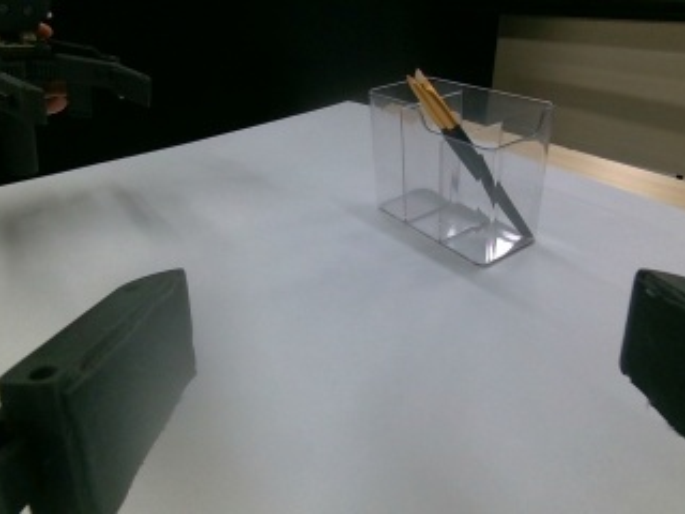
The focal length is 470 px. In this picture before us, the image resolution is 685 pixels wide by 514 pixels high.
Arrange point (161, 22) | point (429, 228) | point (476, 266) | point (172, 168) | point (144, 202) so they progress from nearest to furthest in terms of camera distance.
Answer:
point (476, 266), point (429, 228), point (144, 202), point (172, 168), point (161, 22)

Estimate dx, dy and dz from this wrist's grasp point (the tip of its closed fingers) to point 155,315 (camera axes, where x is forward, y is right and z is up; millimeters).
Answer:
(-35, -45, -3)

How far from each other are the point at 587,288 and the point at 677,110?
50.28 inches

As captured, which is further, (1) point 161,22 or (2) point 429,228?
(1) point 161,22

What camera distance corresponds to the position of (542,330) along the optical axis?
256mm

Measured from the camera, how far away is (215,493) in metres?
0.198

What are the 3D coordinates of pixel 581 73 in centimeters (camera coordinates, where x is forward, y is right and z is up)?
(139.7, 74.0, 56.7)

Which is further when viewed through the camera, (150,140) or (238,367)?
(150,140)

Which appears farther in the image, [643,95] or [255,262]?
[643,95]

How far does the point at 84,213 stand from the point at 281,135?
251 millimetres

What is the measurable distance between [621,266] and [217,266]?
11.14 inches

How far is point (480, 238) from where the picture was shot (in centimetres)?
30.5

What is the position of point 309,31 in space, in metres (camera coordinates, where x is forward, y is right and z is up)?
(1.076, -0.076, 0.523)

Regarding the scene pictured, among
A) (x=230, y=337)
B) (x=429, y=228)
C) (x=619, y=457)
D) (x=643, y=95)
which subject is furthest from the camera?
(x=643, y=95)

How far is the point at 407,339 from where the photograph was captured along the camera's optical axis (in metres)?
0.263

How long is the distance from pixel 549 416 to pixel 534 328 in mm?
62

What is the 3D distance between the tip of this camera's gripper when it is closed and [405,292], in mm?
191

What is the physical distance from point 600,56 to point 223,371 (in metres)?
1.505

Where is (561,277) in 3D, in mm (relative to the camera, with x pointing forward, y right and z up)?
(295, 143, -13)

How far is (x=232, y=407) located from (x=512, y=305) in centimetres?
17.0

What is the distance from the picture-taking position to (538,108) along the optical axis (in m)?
0.290

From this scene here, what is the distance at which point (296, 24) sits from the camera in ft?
3.471

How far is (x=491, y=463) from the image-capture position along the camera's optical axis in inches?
7.60

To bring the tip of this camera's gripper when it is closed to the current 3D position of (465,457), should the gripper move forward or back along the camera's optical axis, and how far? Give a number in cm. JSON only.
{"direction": "forward", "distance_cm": 8.5}

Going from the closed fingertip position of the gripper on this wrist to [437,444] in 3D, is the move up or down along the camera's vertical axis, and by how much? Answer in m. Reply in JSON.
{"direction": "down", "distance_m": 0.077}

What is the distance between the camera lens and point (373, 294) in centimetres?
30.2

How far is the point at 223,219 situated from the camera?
1.368 feet
